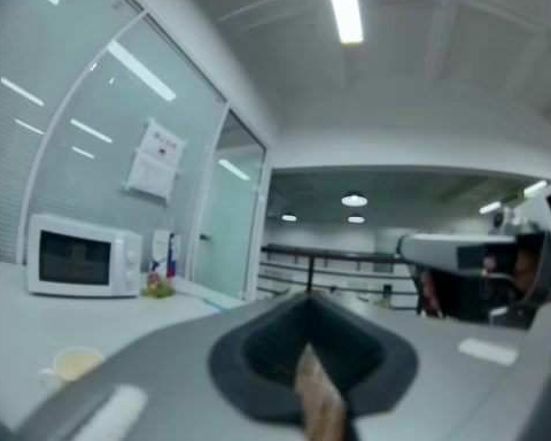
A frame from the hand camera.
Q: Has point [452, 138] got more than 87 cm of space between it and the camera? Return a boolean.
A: True
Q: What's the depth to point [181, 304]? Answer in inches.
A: Around 25.8 in
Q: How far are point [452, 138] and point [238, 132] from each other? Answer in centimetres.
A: Around 262.2 cm
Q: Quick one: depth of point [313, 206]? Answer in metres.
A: Around 6.186 m
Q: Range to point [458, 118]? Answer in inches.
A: Around 49.9 in
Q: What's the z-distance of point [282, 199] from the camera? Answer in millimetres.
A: Around 5856 mm
